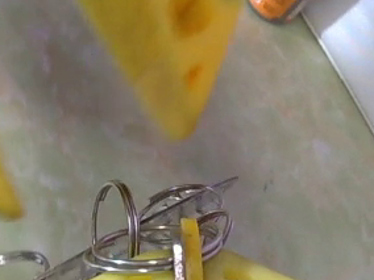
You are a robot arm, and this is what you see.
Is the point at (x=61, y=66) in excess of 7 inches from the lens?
yes

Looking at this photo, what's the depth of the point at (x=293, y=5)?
The camera is 0.431 meters from the point at (x=293, y=5).

